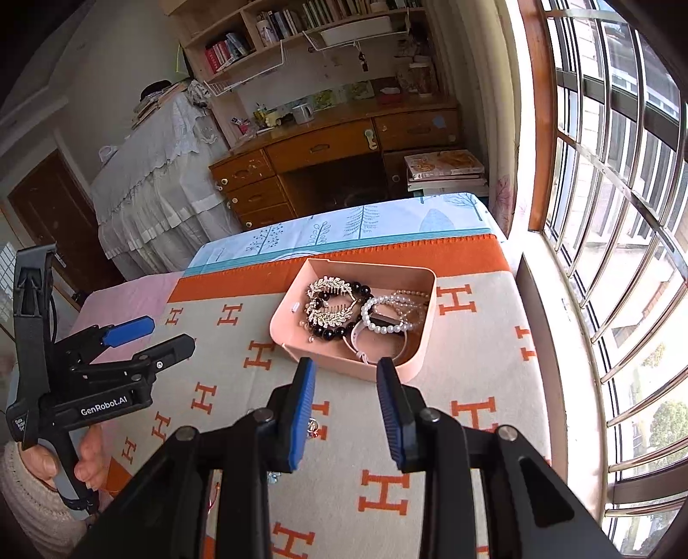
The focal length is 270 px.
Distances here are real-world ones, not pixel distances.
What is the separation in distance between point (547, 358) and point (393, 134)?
947 mm

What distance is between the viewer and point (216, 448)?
0.208 feet

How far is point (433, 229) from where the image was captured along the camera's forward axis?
0.399 meters

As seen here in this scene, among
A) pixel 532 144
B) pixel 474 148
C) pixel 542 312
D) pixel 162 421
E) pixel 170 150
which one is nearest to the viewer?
pixel 162 421

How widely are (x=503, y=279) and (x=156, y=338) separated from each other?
2.059 ft

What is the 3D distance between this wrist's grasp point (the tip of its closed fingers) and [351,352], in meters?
0.172

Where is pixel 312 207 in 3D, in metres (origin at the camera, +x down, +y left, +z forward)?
(-0.490, 0.179, 1.394)

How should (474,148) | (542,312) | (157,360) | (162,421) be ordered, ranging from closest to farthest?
1. (157,360)
2. (162,421)
3. (542,312)
4. (474,148)

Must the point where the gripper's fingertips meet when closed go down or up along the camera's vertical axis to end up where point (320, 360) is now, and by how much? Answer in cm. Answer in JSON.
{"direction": "down", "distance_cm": 3.2}

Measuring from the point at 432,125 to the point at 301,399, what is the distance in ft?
3.494

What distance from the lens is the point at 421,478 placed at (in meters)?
0.192

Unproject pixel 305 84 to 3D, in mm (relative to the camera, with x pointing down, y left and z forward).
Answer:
(-1216, 230, 1139)

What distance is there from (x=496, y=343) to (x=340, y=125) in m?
0.984

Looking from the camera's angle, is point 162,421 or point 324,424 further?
point 162,421

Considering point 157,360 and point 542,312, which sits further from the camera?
point 542,312

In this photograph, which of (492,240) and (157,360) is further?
(492,240)

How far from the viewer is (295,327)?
0.341 metres

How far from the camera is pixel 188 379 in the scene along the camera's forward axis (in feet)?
1.142

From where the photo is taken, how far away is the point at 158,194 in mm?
1146

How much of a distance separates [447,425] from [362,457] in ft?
0.642

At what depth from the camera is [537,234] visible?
0.766m

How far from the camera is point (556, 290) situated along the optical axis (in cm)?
61.4

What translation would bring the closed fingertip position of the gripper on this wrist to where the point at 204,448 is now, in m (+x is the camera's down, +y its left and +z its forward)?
(0.010, 0.044, -0.067)

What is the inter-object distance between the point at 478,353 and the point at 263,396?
10.08 inches

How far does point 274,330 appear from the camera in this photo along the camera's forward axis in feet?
0.993

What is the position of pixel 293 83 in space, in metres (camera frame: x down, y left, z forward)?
(-1.232, 0.296, 1.129)

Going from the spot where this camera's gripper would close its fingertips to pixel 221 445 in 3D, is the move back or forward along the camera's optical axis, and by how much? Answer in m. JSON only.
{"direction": "back", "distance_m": 0.065}
